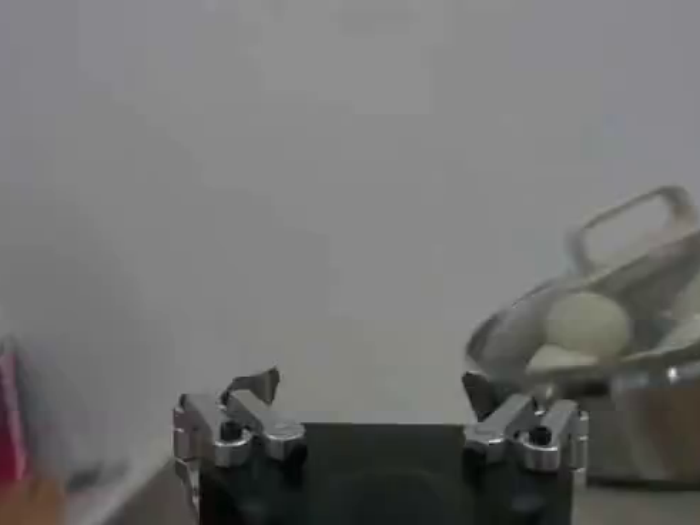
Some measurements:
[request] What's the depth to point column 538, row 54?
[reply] 0.664 meters
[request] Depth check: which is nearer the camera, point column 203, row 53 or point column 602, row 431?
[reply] Point column 602, row 431
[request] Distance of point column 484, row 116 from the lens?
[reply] 0.680 meters
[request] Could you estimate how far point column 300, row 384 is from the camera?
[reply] 0.731 meters
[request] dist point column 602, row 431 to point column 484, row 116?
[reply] 0.528 meters
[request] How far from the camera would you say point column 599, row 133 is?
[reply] 0.658 meters
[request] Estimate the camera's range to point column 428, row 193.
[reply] 0.697 meters
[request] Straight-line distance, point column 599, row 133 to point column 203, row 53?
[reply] 0.610 meters
